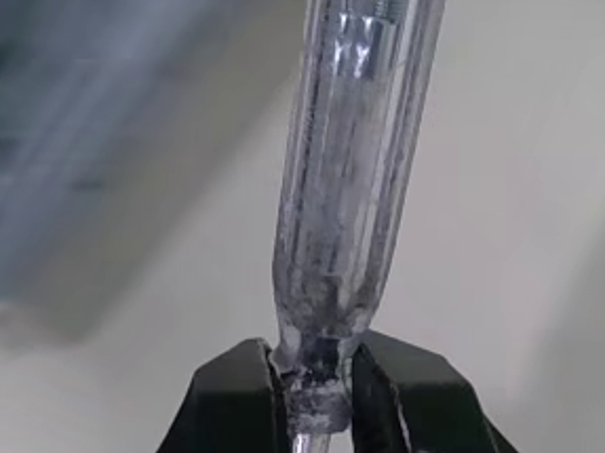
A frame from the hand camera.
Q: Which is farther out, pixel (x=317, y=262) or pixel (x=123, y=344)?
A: pixel (x=123, y=344)
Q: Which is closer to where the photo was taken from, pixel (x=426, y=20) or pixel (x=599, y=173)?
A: pixel (x=426, y=20)
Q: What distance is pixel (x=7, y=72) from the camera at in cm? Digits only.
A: 14.6
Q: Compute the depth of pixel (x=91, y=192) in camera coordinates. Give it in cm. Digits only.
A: 15.1
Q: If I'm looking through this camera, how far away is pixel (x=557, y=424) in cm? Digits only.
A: 12.7
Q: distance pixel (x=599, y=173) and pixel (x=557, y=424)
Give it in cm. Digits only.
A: 3.8
